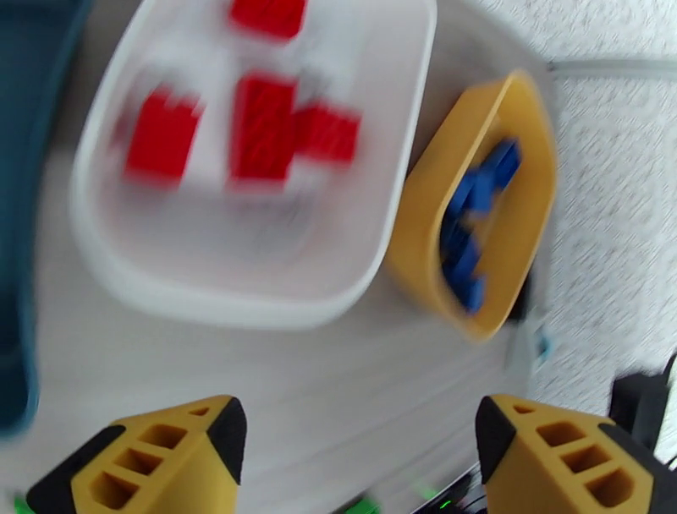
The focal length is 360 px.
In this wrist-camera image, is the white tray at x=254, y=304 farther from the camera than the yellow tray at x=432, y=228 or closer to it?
closer
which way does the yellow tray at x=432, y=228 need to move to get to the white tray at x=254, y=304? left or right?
left
